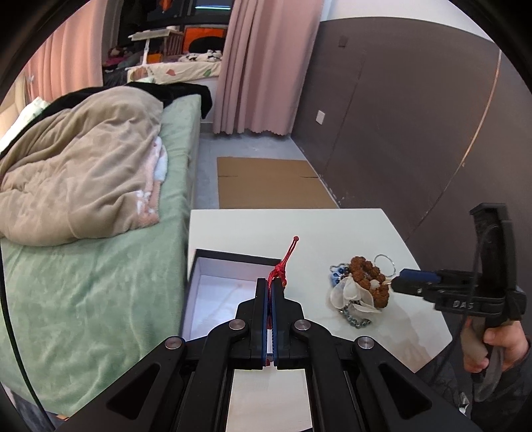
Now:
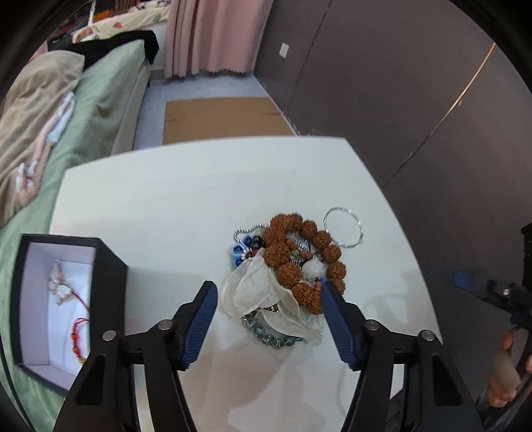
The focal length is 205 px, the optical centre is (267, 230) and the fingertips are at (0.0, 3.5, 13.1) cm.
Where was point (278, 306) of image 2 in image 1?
[360, 301]
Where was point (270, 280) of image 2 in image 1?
[357, 287]
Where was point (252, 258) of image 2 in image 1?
[347, 277]
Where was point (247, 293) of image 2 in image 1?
[347, 293]
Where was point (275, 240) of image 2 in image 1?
[357, 268]
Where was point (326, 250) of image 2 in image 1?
[378, 276]
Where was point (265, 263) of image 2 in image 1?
[353, 280]
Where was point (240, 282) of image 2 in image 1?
[343, 288]
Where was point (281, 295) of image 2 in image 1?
[363, 295]
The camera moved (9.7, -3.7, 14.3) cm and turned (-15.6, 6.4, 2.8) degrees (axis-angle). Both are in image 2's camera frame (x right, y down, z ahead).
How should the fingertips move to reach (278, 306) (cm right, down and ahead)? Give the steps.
Match in image 1: (360, 301)
Lens distortion: too large to triangulate
Depth by eye ≈ 14.1 cm
Right of the camera ≈ 0.8 cm
Down from the camera ≈ 5.5 cm
Offset = (right, down, depth) - fingertips = (0.8, 5.5, 14.1) - (0.0, 3.5, 13.1) = (0.8, 2.0, 1.0) cm
Is that point where the fingertips would close? no
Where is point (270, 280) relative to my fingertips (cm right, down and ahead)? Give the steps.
Match in image 1: (357, 287)
Lens distortion: too large to triangulate
Depth by eye ≈ 14.5 cm
Right of the camera = (x - centre x) × depth / focal length = (270 - 267) × 14.5 / 205 = 0.2 cm
Down from the camera = (y - centre y) × depth / focal length = (280 - 230) × 14.5 / 205 = 3.5 cm
Offset = (right, down, depth) - fingertips = (0.2, 3.5, 14.5) - (0.0, 3.5, 13.1) = (0.2, 0.0, 1.4) cm
Is that point where the fingertips would close? maybe
